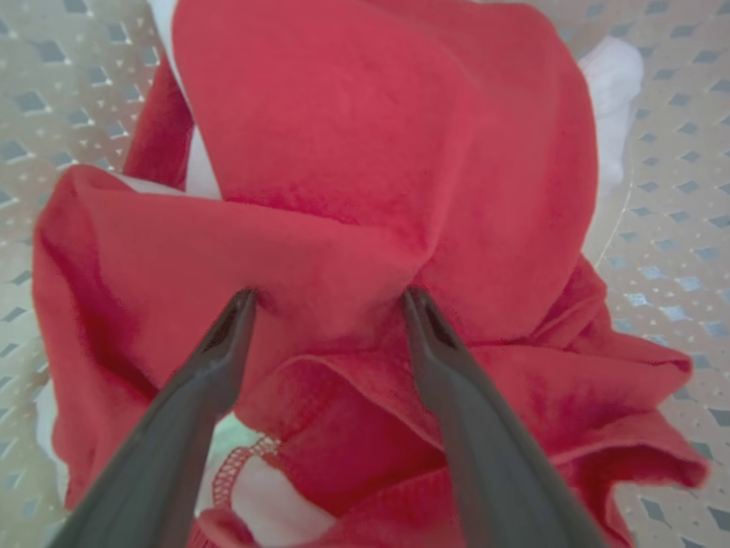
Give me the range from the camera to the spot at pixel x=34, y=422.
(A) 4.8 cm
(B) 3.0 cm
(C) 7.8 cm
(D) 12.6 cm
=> D
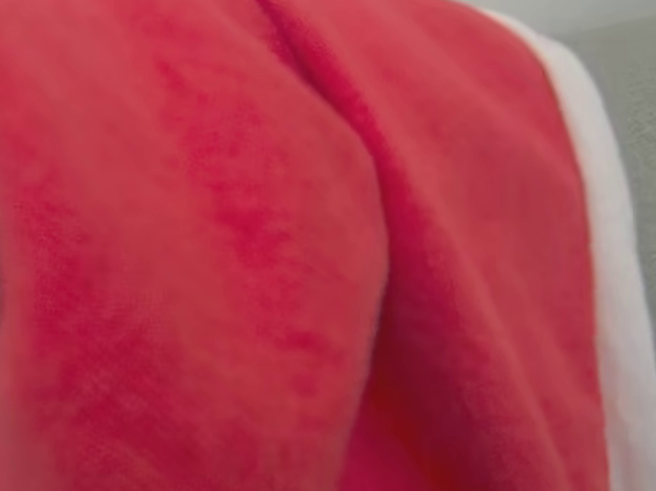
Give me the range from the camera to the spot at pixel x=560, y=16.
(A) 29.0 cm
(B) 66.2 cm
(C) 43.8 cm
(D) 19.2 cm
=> B
